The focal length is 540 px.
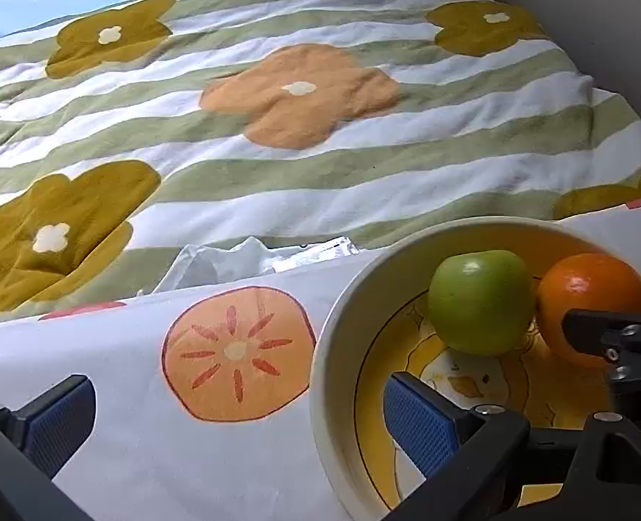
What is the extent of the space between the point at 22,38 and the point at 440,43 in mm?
882

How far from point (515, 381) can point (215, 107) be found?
24.91 inches

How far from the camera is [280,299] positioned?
0.306 metres

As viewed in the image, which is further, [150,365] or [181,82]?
[181,82]

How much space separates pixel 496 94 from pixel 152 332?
25.36 inches

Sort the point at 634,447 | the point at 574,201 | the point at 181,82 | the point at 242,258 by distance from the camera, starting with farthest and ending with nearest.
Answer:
the point at 181,82
the point at 574,201
the point at 242,258
the point at 634,447

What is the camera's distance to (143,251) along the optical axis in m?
0.562

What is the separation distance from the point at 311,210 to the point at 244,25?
50.9 centimetres

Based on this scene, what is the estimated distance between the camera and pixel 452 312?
250 millimetres

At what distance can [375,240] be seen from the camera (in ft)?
1.918

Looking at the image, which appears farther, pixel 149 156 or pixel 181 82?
pixel 181 82

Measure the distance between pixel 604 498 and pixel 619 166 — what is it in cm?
66.8

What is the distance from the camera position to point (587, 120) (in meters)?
0.686

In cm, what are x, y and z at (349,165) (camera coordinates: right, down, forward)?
(3.8, -11.8, 67.2)

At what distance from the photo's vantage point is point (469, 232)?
28.8 cm

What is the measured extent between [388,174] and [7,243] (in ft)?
1.628

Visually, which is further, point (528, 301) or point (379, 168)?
point (379, 168)

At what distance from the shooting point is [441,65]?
82.4cm

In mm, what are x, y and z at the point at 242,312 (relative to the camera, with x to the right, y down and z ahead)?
(-43, 29, 300)

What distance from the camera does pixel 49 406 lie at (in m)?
0.114

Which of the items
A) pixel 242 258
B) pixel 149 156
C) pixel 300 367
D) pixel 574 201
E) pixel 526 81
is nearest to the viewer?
pixel 300 367

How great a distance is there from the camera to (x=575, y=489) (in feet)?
0.239

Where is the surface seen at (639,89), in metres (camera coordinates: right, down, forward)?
(0.617, -0.315, 0.861)
